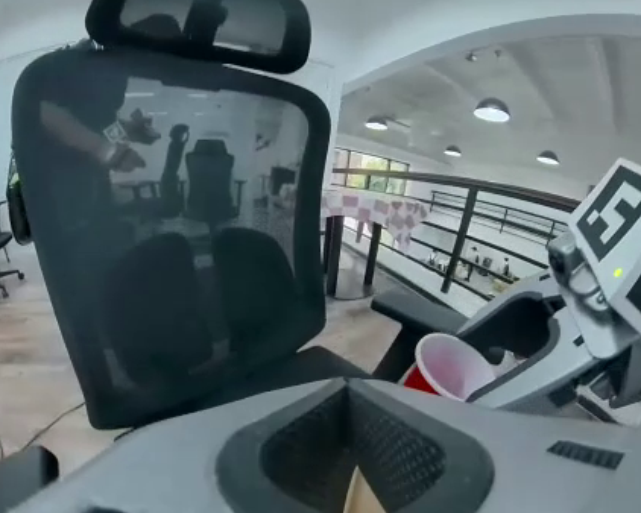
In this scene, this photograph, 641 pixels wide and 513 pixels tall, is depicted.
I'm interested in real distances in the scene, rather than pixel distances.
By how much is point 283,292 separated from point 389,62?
268.8 centimetres

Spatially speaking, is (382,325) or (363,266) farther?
(363,266)

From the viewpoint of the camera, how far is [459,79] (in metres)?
3.368

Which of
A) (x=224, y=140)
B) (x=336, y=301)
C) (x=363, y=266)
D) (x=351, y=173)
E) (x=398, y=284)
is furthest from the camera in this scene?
(x=351, y=173)

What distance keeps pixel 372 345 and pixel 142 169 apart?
1.230 m

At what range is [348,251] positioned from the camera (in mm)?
2688

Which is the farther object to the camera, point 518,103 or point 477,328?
point 518,103

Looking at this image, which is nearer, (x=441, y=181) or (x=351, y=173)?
(x=441, y=181)

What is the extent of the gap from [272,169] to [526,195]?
150.5 centimetres

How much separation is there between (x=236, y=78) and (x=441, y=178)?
70.13 inches

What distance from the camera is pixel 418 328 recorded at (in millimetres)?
357

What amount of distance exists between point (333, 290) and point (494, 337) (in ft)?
4.959

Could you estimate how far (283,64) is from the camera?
0.356 metres

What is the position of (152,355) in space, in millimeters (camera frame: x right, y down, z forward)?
(-258, 147, 293)

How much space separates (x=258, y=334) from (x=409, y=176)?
79.01 inches

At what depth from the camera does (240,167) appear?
35.2 cm

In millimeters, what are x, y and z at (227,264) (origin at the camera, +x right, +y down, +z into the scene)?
(-151, 13, 361)

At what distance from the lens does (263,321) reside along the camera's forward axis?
0.425 metres

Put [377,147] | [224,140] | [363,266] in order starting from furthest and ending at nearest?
1. [377,147]
2. [363,266]
3. [224,140]

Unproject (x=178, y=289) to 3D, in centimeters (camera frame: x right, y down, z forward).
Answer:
(-21.1, 4.6, 31.4)

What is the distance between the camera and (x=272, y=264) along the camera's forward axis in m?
0.415

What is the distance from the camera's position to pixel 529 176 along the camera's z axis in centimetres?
442.2

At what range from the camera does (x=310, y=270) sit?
0.463 m
